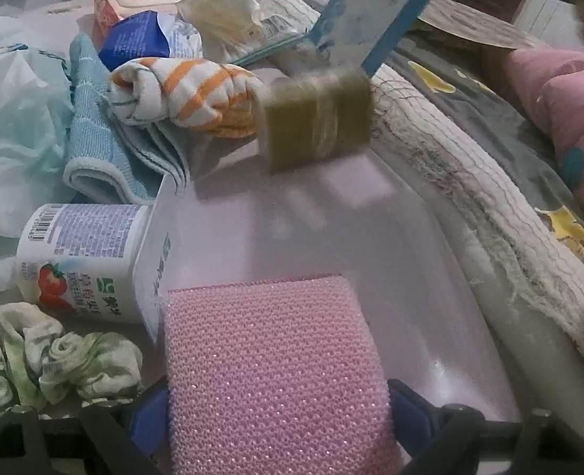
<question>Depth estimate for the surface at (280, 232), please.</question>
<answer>approximately 229 millimeters</answer>
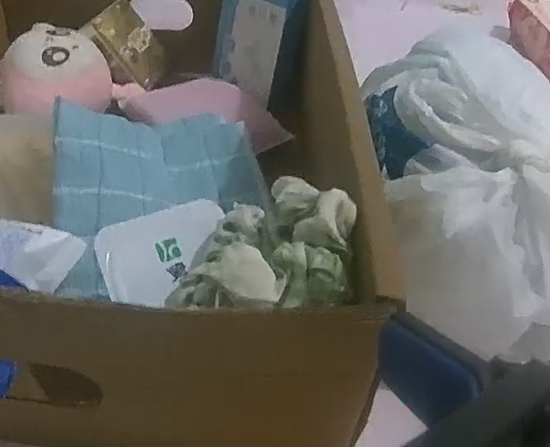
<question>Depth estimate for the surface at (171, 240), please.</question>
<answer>approximately 309 millimeters</answer>
